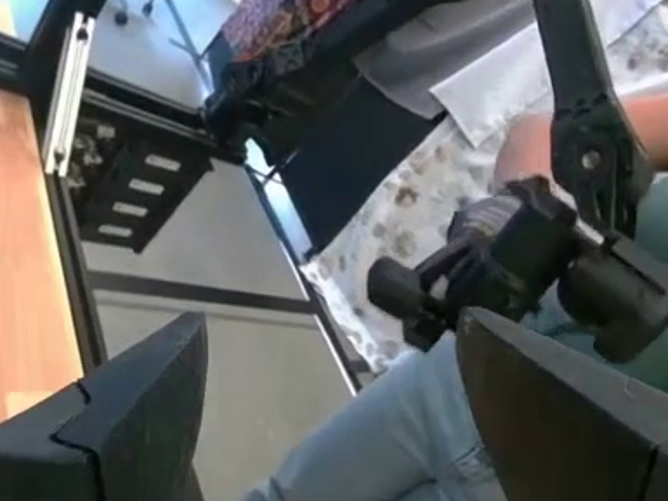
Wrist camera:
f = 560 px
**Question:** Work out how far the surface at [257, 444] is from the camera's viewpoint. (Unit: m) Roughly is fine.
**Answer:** 1.54 metres

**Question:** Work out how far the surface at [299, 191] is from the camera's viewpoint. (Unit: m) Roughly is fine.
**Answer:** 2.60 metres

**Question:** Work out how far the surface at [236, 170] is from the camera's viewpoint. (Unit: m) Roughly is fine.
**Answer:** 2.60 metres

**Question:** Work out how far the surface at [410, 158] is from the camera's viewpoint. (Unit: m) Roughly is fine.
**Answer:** 2.23 metres

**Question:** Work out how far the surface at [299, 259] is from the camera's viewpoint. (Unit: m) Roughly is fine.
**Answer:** 2.44 metres

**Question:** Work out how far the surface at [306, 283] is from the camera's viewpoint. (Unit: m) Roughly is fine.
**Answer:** 2.33 metres

